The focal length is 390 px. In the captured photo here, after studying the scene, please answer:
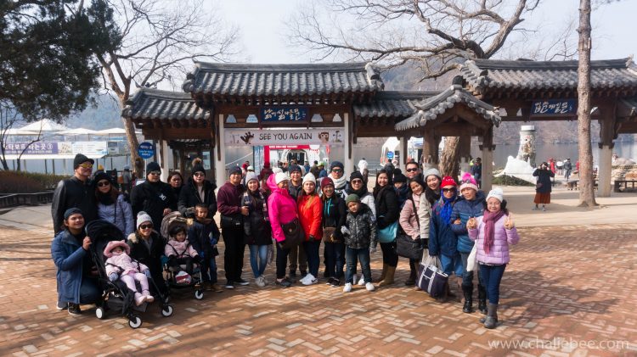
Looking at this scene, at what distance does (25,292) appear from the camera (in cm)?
543

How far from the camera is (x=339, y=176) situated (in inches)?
239

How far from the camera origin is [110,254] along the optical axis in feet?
14.2

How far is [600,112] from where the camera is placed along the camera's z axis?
12.9 metres

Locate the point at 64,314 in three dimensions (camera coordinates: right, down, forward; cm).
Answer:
(-297, 159, 457)

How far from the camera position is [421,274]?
4.89 metres

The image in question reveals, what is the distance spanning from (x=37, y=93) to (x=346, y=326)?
9.25 metres

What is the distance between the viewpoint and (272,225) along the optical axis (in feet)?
17.4

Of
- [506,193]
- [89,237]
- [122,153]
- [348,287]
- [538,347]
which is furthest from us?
[122,153]

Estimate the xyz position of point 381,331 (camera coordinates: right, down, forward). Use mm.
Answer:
(650, 1579, 4016)

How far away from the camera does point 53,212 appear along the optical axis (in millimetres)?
4707

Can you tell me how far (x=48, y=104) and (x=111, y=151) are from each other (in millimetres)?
16177

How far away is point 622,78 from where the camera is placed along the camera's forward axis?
1225 centimetres

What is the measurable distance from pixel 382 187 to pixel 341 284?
4.91ft

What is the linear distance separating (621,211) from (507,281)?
25.9ft

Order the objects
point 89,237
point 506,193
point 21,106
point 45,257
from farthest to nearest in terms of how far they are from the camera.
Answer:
1. point 506,193
2. point 21,106
3. point 45,257
4. point 89,237

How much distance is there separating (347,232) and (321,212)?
0.50 meters

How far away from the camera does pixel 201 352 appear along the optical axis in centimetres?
362

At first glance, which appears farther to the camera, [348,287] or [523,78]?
[523,78]

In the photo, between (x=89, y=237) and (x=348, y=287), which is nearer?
(x=89, y=237)

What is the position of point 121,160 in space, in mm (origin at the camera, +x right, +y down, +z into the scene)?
(-20748, -1882, 41250)

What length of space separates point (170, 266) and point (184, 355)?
156 centimetres

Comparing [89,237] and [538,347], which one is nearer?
[538,347]
